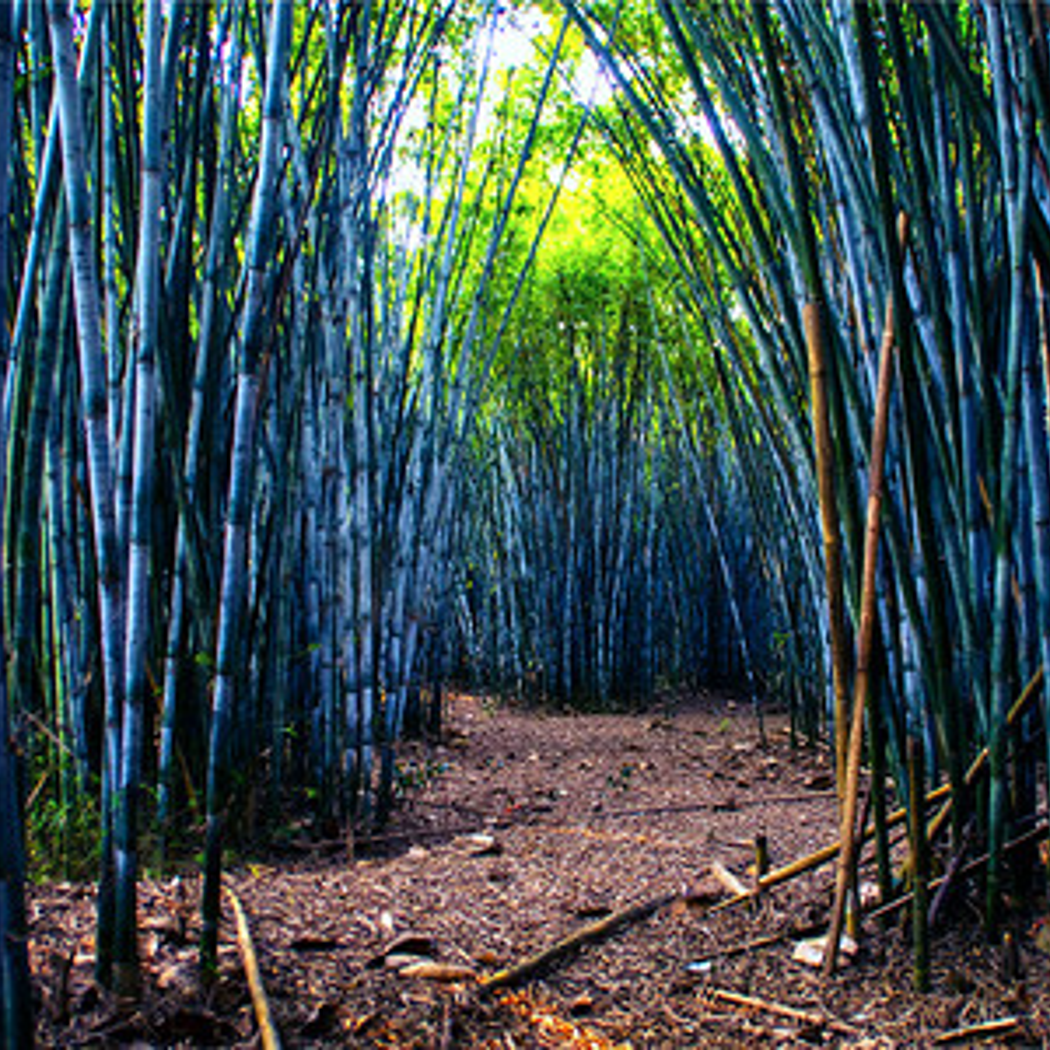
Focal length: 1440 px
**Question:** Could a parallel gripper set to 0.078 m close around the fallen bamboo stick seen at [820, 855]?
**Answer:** Yes.

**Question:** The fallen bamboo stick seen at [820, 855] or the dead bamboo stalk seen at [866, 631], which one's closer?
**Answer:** The dead bamboo stalk.

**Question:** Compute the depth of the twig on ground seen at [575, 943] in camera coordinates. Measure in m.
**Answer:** 4.14 m.

